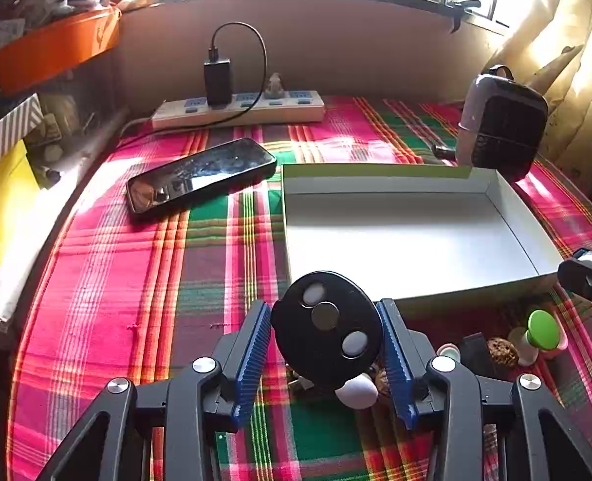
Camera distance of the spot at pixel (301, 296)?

Roughly 0.116 m from the viewpoint.

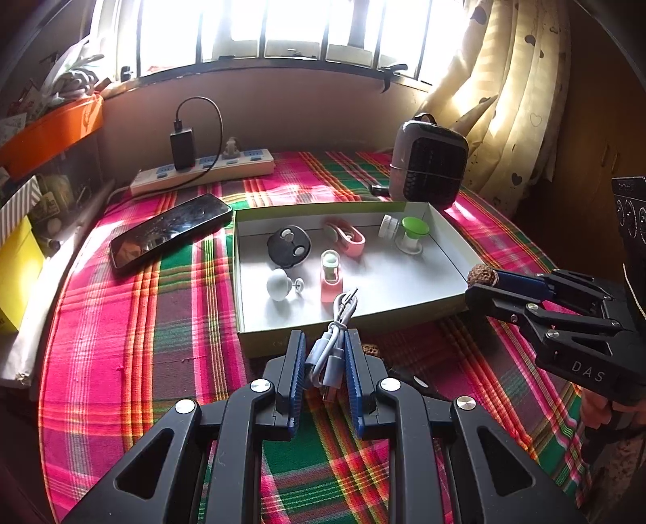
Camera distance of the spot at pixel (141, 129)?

Roughly 0.360 m from the viewpoint.

